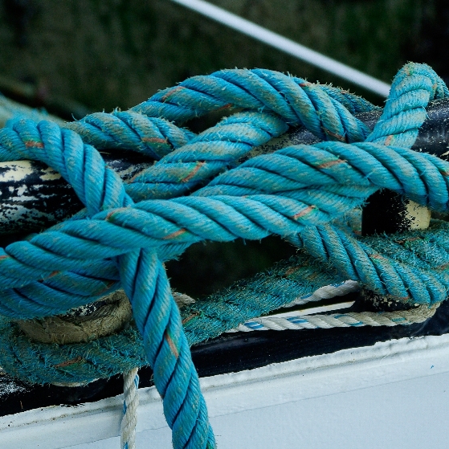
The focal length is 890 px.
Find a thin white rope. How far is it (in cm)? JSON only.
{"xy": [337, 320], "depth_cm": 51.3}
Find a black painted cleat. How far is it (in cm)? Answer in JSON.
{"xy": [223, 355], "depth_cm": 51.1}
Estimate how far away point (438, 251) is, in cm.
48.2
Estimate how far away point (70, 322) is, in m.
0.461
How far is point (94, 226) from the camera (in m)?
0.395
